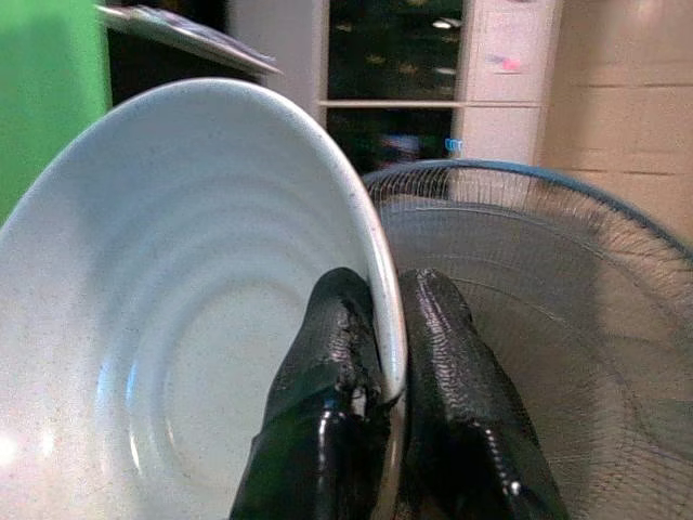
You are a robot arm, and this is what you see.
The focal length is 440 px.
- Hey, which is nearer the camera, the point at (393, 395) or the point at (47, 300)?
- The point at (393, 395).
- Can you see whether the point at (279, 313) or the point at (106, 277) is farther from the camera?
- The point at (106, 277).
- Is the point at (283, 397) less than 0.03 metres out from the lens? Return a boolean.
- False
- Depth reading at the point at (303, 205)?
- Approximately 0.117 metres.
- what depth is the point at (121, 133) at
- Approximately 0.129 metres.
- Determine the distance from the point at (47, 300) to the point at (303, 205).
- Approximately 0.098 metres.
